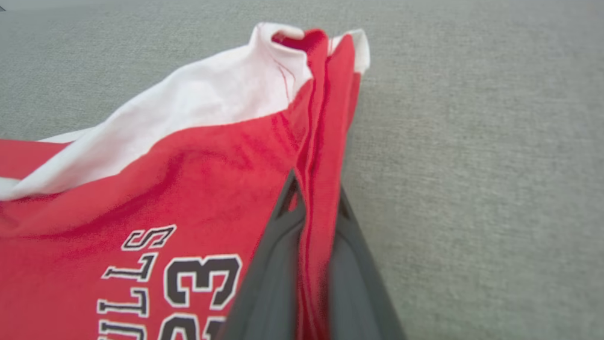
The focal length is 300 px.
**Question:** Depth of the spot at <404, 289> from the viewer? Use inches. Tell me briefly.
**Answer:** Close to 4.3 inches.

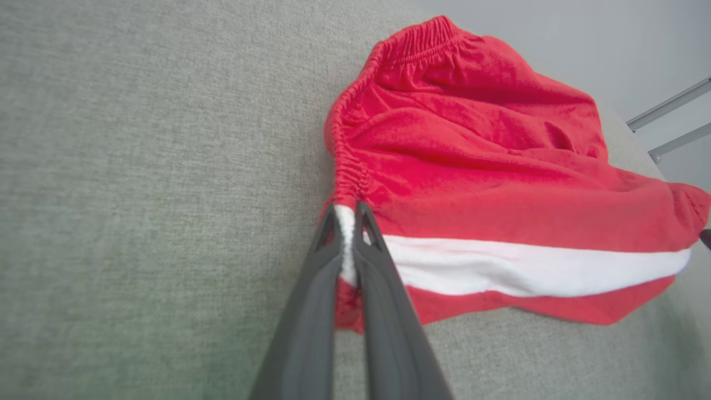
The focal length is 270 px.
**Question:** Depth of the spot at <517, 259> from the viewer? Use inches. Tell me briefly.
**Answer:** Close to 5.2 inches.

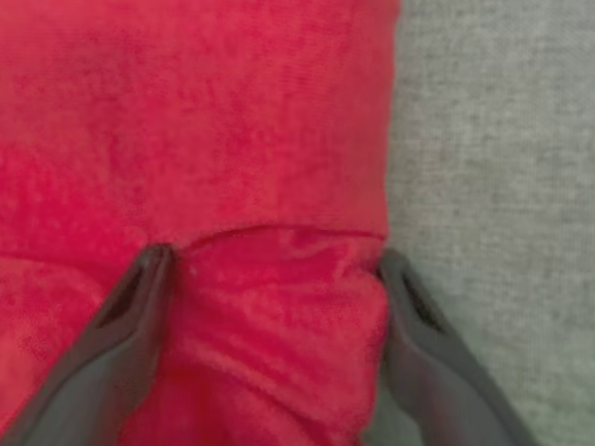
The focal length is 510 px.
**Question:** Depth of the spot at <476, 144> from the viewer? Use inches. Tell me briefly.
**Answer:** Close to 3.7 inches.

